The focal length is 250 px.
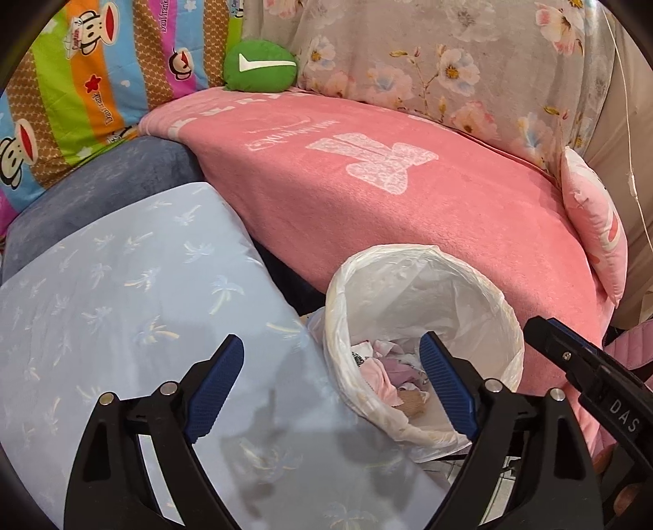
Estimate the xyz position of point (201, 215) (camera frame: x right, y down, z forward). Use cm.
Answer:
(-20.3, -8.0, 34.6)

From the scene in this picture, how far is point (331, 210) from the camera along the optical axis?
39.2 cm

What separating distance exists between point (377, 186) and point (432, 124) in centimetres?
58.4

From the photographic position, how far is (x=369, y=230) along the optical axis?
1.213ft

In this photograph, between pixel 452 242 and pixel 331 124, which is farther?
pixel 331 124

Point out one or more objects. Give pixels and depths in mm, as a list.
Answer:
- light blue palm-print cover (122, 310): 217 mm

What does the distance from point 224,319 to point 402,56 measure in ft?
3.178

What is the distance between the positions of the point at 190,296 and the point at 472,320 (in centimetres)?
37.2

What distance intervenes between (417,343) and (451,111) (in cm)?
79.7

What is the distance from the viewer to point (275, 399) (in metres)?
0.191

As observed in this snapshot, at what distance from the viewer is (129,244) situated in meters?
0.286

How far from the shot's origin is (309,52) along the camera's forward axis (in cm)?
78.7

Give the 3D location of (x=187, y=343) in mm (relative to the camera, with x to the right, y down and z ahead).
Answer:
(-143, 76, 212)

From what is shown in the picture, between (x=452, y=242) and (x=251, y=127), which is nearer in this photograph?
(x=452, y=242)

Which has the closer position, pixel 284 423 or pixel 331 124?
pixel 284 423

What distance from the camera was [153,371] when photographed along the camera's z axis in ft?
0.602

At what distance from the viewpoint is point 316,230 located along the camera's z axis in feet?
1.429

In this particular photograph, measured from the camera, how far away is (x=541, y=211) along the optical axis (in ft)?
1.383
